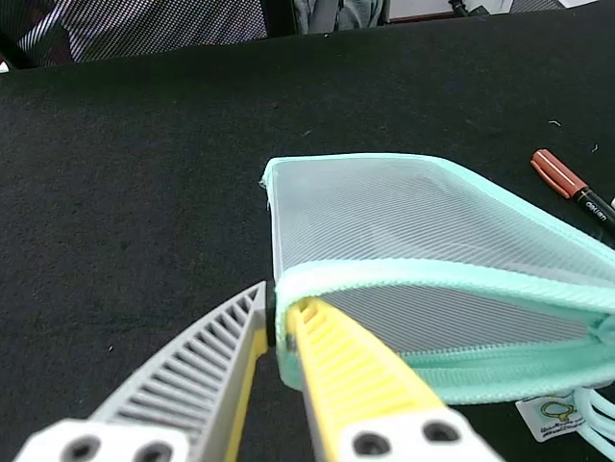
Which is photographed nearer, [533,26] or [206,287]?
[206,287]

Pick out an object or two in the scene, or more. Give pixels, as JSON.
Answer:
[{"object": "mesh pouch", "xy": [404, 221]}]

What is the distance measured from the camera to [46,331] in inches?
10.29

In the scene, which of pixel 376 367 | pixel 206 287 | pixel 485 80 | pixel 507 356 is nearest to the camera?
pixel 376 367

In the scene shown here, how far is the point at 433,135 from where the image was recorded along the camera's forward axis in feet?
1.090

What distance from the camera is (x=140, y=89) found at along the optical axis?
1.298 feet

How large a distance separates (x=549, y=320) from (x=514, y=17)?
1.220 feet

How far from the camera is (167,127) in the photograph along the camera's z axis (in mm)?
362

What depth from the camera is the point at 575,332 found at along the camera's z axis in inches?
5.64

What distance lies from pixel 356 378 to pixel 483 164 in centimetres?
26.0

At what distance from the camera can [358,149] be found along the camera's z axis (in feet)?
1.087

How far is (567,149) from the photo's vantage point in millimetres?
313

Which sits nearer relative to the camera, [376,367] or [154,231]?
[376,367]

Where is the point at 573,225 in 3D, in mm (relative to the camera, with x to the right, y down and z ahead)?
(173, 0, 275)

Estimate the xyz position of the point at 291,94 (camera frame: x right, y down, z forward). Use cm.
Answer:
(-0.5, -11.2, 37.5)

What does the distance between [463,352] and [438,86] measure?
279mm

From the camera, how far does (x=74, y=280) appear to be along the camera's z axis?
28.1 centimetres

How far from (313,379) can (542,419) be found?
17.0 centimetres
